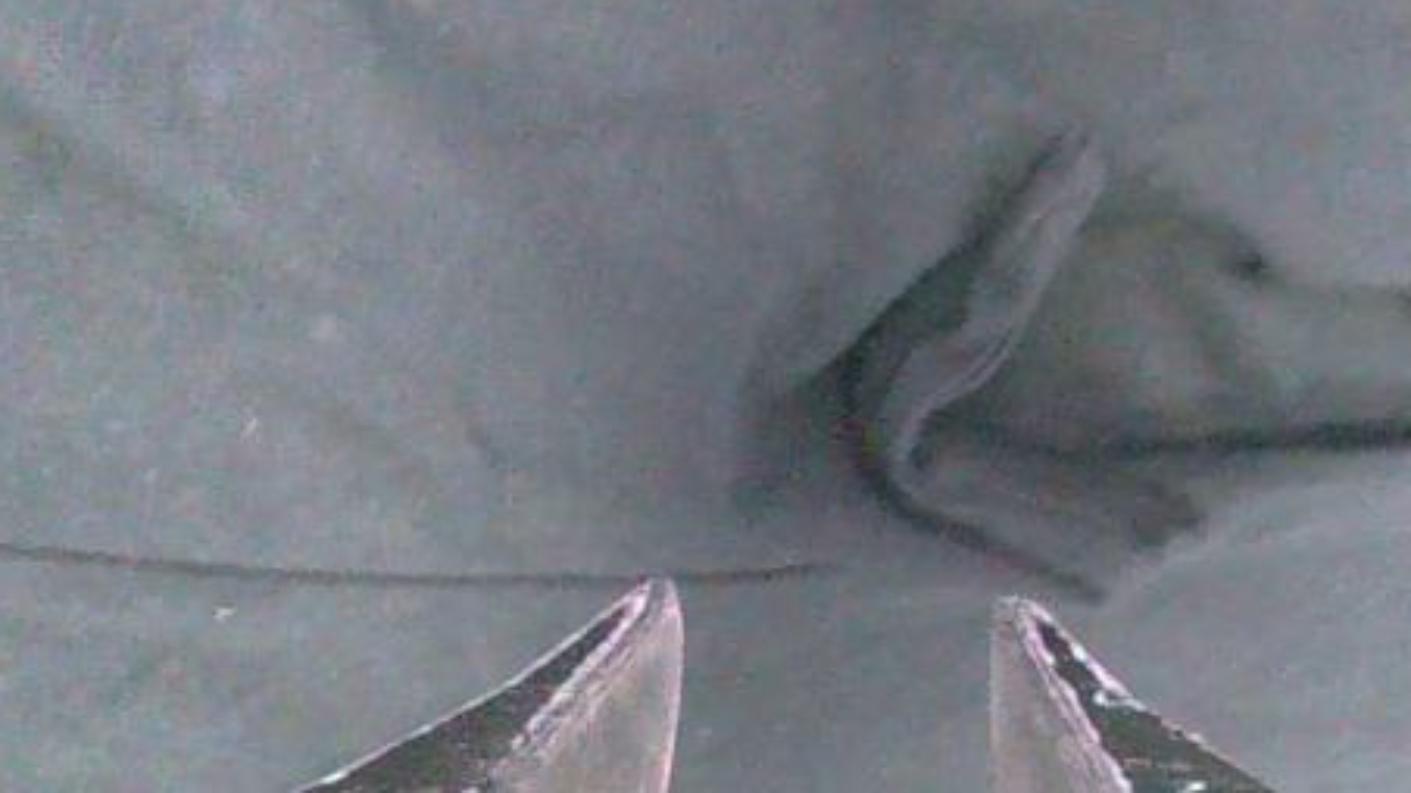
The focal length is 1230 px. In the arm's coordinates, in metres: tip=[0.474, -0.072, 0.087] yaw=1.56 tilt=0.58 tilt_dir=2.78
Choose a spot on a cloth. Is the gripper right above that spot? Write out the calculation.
Cloth: pixel (466, 157)
Going straight down, the gripper lands at: (764, 444)
Gap right in the picture ≈ -0.045 m
Gap up in the picture ≈ 0.050 m
Picture right, in the arm's axes = (cos(yaw), sin(yaw)) = (cos(1.56), sin(1.56)) = (0.011, 1.000)
Picture up, in the arm's axes = (-sin(yaw), cos(yaw)) = (-1.000, 0.011)
Move = gap right · picture right + gap up · picture up = -0.045 · (0.011, 1.000) + 0.050 · (-1.000, 0.011) = (-0.050, -0.044) m
Target = tip + move = (0.474, -0.072) + (-0.050, -0.044) = (0.424, -0.116) m
Length of the move = √((-0.050)² + (-0.044)²) = 0.067 m
Lined up (within 0.02 m)? 0.067 ≥ 0.02, so no
